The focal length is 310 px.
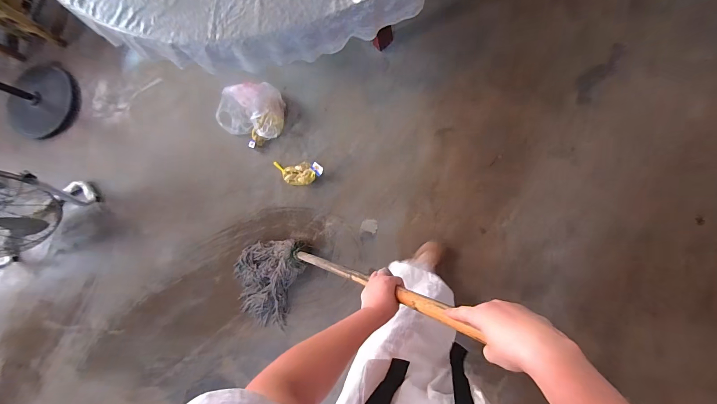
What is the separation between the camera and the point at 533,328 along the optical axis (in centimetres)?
31.6

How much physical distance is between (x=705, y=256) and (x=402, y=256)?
1146 millimetres

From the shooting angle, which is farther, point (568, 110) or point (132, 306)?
point (132, 306)

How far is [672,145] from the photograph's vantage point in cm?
123.3

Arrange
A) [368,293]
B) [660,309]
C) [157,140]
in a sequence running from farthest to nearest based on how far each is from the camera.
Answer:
[157,140] → [660,309] → [368,293]

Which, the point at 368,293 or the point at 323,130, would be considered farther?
the point at 323,130

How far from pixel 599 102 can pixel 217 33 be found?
4.599ft

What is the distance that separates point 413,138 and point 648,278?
3.511ft

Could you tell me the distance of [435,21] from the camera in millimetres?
1441

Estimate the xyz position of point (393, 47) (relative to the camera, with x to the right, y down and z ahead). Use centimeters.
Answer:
(16.3, -71.0, 144.3)

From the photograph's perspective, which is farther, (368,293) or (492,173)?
(492,173)

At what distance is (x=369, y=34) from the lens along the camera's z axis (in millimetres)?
738

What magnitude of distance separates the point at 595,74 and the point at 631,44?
0.152 m

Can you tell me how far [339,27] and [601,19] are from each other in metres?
1.257

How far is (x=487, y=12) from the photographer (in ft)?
4.582

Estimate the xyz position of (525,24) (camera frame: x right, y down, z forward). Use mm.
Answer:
(711, -756, 1335)

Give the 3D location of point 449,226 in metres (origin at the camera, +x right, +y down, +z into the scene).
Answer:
(0.380, 0.104, 1.314)

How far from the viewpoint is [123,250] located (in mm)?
1494

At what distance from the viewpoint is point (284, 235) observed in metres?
1.441

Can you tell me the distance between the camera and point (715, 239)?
3.918 feet

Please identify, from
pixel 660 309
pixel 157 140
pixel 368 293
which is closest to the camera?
pixel 368 293

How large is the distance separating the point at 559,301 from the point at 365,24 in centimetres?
120.4

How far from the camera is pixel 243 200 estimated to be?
146.4 cm
